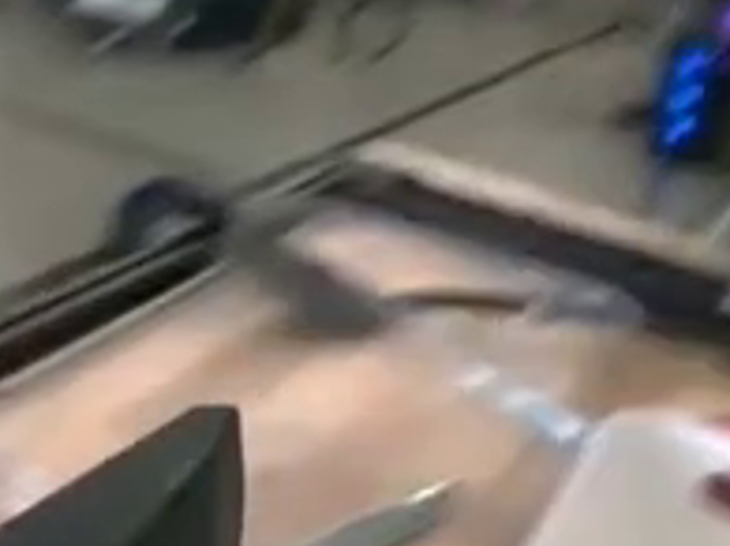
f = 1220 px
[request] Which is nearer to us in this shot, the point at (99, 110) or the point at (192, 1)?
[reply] The point at (99, 110)
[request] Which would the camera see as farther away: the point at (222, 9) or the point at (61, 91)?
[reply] The point at (222, 9)
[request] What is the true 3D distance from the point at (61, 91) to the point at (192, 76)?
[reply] Roughly 0.4 m
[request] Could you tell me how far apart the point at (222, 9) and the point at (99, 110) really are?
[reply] Roughly 1.0 m
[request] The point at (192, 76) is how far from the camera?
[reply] Roughly 3.2 m
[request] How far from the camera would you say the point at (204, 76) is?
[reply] Roughly 3.2 m
